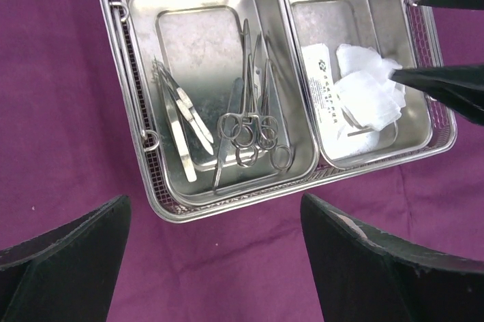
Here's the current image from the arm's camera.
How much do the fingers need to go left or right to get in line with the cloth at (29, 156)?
left by 175 millimeters
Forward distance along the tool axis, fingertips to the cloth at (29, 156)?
102 millimeters
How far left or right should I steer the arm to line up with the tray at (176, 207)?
left by 33 millimeters
